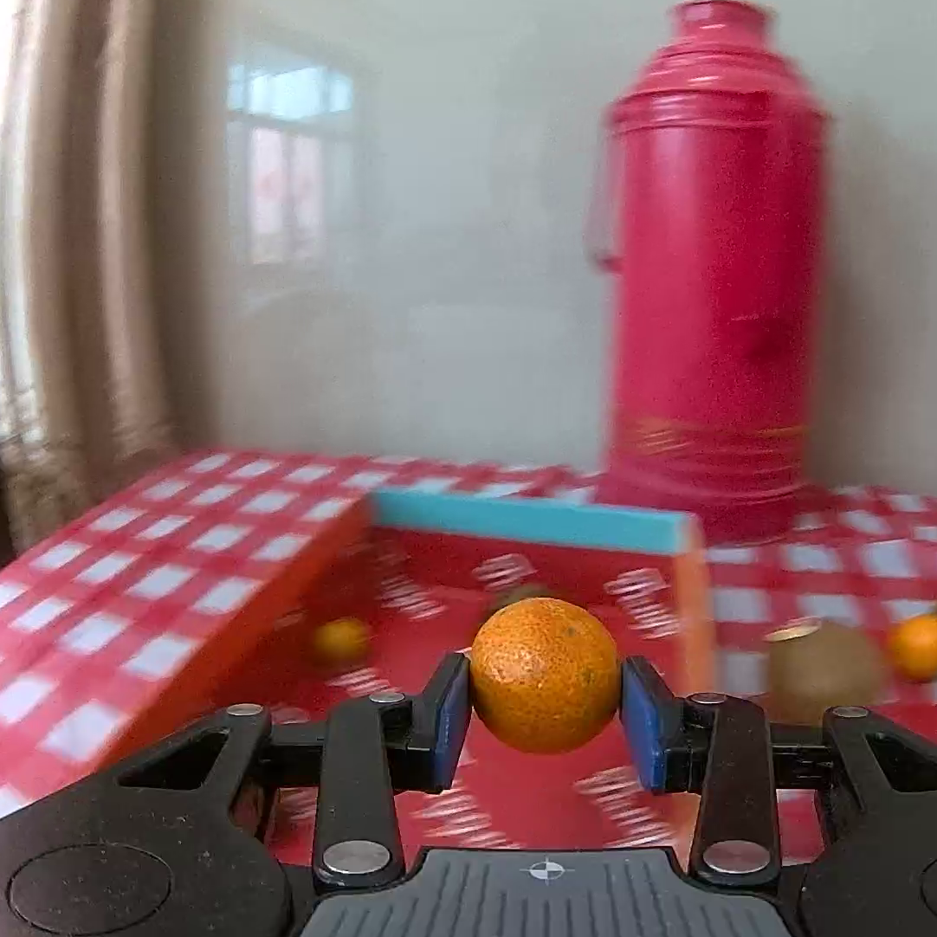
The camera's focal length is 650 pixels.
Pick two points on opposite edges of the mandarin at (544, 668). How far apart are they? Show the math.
Actual size ≈ 3.4 cm
Opposite edges: (542, 754), (546, 597)
Size in the image = √((546 - 542)² + (754 - 597)²) = 157 px
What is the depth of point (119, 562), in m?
0.357
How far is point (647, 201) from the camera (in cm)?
35.3
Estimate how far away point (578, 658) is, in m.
0.128
